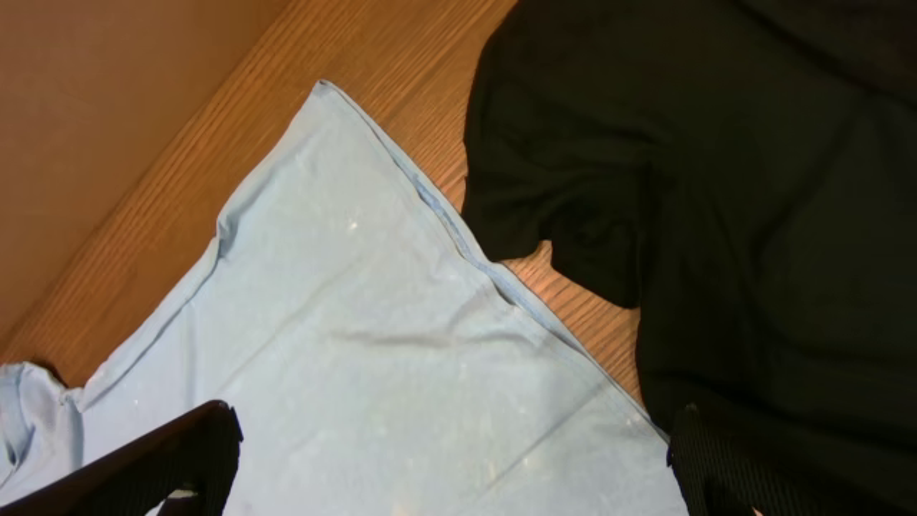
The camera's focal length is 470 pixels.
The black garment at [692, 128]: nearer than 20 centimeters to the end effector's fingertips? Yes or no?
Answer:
no
